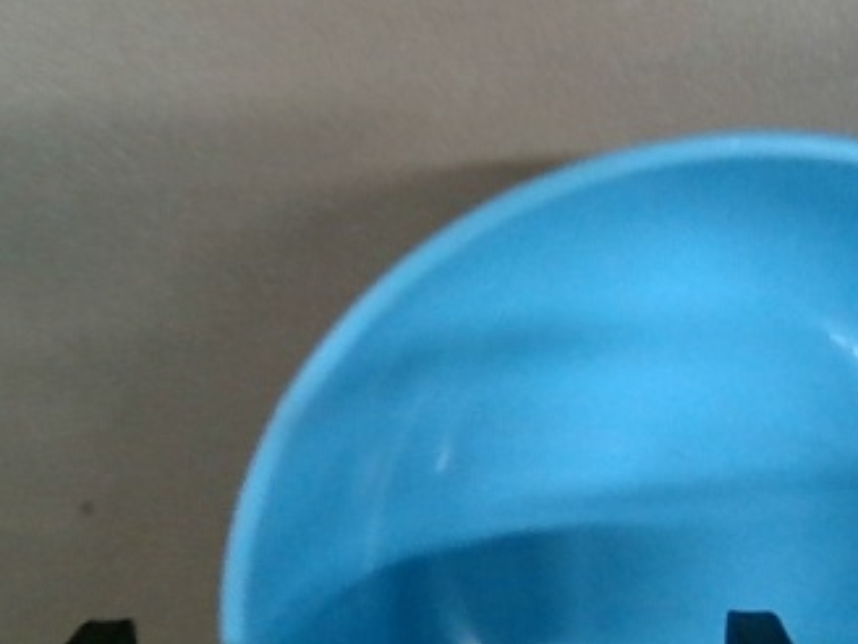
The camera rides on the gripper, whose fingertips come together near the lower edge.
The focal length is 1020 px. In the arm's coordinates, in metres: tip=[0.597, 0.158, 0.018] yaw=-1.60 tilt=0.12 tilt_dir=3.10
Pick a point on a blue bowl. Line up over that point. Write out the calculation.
Blue bowl: pixel (814, 380)
Where the gripper would land: (440, 596)
Gap right in the picture ≈ 0.065 m
Gap up in the picture ≈ 0.036 m
Picture right, in the arm's axes = (cos(yaw), sin(yaw)) = (cos(-1.60), sin(-1.60)) = (-0.029, -1.000)
Picture up, in the arm's axes = (-sin(yaw), cos(yaw)) = (1.000, -0.029)
Move = gap right × picture right + gap up × picture up = 0.065 × (-0.029, -1.000) + 0.036 × (1.000, -0.029) = (0.034, -0.066) m
New position = tip + move = (0.597, 0.158) + (0.034, -0.066) = (0.631, 0.092) m
Distance to move = √(0.034² + (-0.066)²) = 0.074 m
Lined up before moving (within 0.02 m)? 0.074 ≥ 0.02, so no
